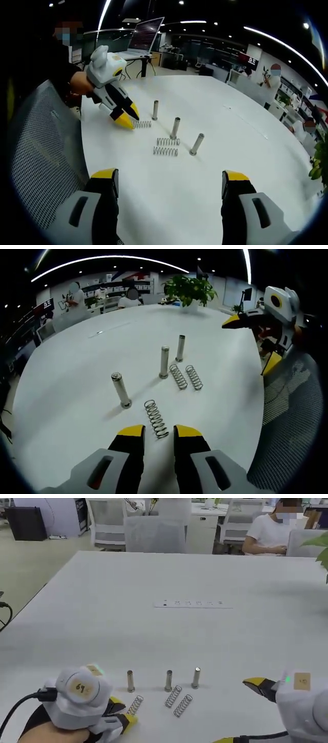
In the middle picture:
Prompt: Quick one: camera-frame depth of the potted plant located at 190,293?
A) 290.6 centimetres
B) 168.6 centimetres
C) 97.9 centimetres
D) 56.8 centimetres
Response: D)

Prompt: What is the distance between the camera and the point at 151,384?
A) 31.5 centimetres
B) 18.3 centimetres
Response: B)

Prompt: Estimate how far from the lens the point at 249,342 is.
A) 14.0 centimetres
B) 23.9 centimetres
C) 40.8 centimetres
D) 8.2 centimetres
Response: C)

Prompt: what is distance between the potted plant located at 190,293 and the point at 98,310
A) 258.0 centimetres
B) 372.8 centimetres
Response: A)

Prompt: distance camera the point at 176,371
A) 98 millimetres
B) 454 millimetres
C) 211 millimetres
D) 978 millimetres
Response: C)

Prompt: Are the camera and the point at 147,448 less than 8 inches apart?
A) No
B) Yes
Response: B)

